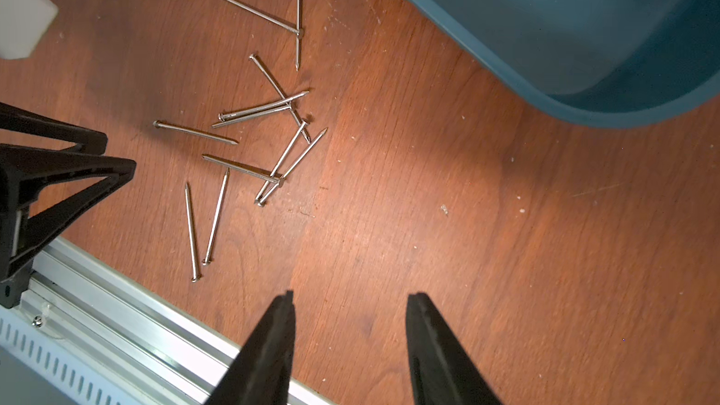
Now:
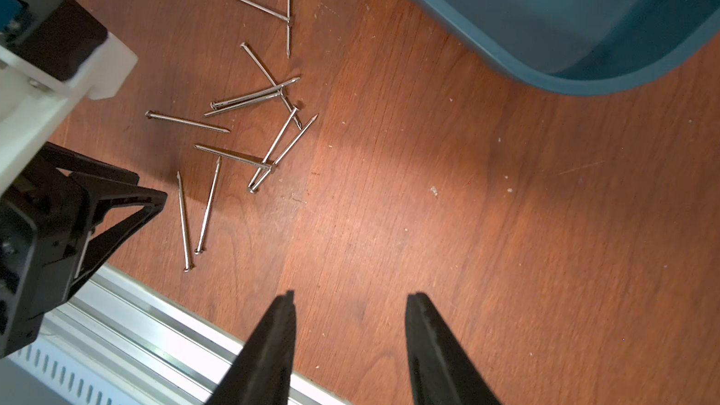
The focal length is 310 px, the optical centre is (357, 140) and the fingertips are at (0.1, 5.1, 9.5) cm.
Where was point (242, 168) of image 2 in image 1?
[250, 181]
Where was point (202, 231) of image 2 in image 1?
[209, 241]
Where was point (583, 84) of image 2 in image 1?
[597, 116]
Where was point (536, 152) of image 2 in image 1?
[550, 173]
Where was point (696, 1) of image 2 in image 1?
out of view
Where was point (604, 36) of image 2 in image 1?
[626, 56]
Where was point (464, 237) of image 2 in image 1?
[474, 256]
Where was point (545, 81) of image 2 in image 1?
[557, 108]
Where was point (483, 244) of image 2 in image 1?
[494, 264]
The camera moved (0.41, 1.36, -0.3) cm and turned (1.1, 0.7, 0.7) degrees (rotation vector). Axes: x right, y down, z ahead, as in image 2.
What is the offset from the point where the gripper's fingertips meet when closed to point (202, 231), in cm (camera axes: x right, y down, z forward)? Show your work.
Match in image 1: (209, 241)
Lens distortion: small
Without the rotation = (209, 241) rotated by (-1.1, -0.7, -0.7) degrees = (205, 250)
Shift in y = 250 - 231 = 19 px
Pixels from centre = 250 - 140 = 110 px
Depth = (focal length * move down - pixels from centre * move ahead) / shift = (310 * 1.36 - 110 * (-0.3)) / 19 = (421.6 - (-33)) / 19 = 454.6 / 19 = 23.9 cm
Right of the camera ~ -11.9 cm
Down from the camera ~ 6.6 cm
From the fingertips = (right, down, depth) - fingertips = (-11.9, 6.6, 23.9) - (0.1, 5.1, 9.5) = (-12.0, 1.5, 14.4) cm
If I closed now, would that point be between the fingertips? no
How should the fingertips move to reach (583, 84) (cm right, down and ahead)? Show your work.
Match in image 1: (597, 116)
Lens distortion: small
Without the rotation = (597, 116) rotated by (-1.1, -0.7, -0.7) degrees = (590, 119)
Shift in y = 119 - 84 = 35 px
Pixels from centre = 119 - 140 = -21 px
Depth = (focal length * move down - pixels from centre * move ahead) / shift = (310 * 1.36 - (-21) * (-0.3)) / 35 = (421.6 - 6.3) / 35 = 415.3 / 35 = 11.9 cm
Right of the camera ~ 8.7 cm
Down from the camera ~ -2.0 cm
From the fingertips = (right, down, depth) - fingertips = (8.7, -2.0, 11.9) - (0.1, 5.1, 9.5) = (8.6, -7.1, 2.4) cm
If I closed now, would that point be between the fingertips? no
